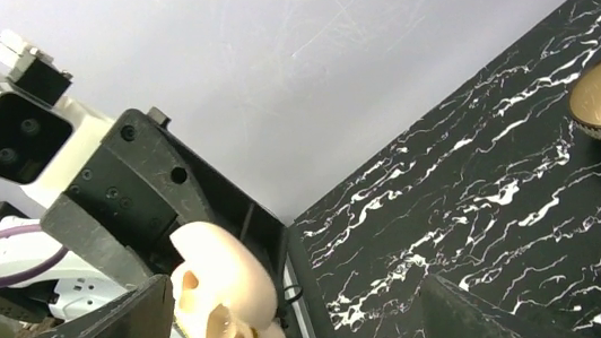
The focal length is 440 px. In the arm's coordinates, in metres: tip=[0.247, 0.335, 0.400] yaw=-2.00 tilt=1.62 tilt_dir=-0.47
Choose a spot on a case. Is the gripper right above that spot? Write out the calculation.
Case: pixel (224, 306)
Going straight down, the gripper lands: below the picture
Gap right in the picture ≈ -0.020 m
Gap up in the picture ≈ -0.008 m, ignoring height (the point only appears above the landing spot because of the viewpoint)
Picture right, in the arm's axes = (cos(yaw), sin(yaw)) = (cos(-2.00), sin(-2.00)) = (-0.416, -0.909)
Picture up, in the arm's axes = (-sin(yaw), cos(yaw)) = (0.909, -0.416)
Move = gap right × picture right + gap up × picture up = -0.020 × (-0.416, -0.909) + (-0.008) × (0.909, -0.416) = (0.001, 0.022) m
Goal = tip + move = (0.247, 0.335) + (0.001, 0.022) = (0.248, 0.357) m
Distance to move = √(0.001² + 0.022²) = 0.022 m
Lined up (within 0.02 m)? 0.022 ≥ 0.02, so no
